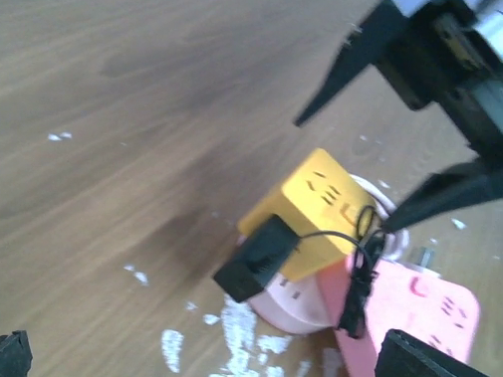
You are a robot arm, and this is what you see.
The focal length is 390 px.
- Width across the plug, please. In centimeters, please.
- 2.8 cm
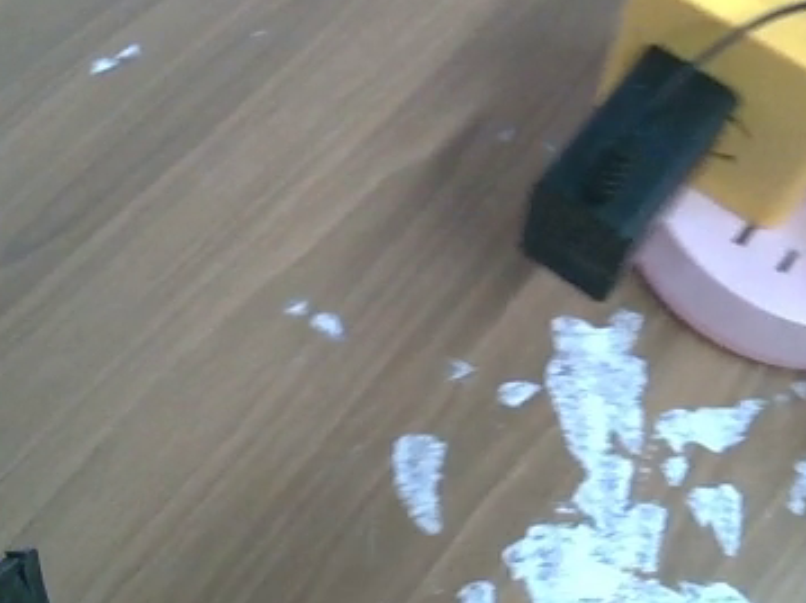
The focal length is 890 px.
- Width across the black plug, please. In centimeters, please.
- 2.5 cm
